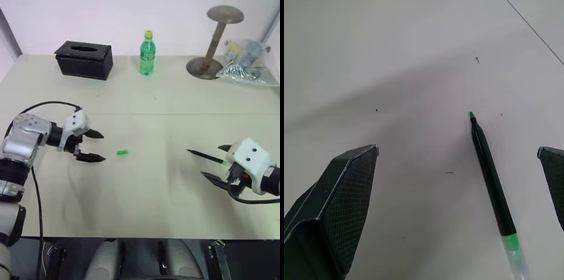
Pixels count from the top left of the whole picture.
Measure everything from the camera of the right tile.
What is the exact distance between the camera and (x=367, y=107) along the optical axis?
0.175 m

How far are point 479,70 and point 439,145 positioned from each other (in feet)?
0.268

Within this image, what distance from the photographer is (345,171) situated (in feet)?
0.230

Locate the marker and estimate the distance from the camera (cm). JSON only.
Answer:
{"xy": [491, 181], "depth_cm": 16.3}

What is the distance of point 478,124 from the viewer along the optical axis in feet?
0.588

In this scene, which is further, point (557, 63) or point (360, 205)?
point (557, 63)

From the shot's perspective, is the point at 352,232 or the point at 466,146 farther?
the point at 466,146

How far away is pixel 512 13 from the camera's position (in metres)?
0.239

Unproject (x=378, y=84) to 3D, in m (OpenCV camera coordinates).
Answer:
(-0.036, -0.044, 0.183)

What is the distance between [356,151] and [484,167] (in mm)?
104

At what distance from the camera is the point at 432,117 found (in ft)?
0.586

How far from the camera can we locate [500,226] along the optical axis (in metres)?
0.155

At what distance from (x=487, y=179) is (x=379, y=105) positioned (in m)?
0.097

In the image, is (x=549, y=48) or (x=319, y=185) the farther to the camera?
(x=549, y=48)

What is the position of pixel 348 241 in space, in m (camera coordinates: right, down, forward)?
(-0.023, 0.031, 0.069)

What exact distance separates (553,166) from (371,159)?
0.074 meters

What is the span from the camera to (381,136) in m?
0.168

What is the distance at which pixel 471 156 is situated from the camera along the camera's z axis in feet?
0.559
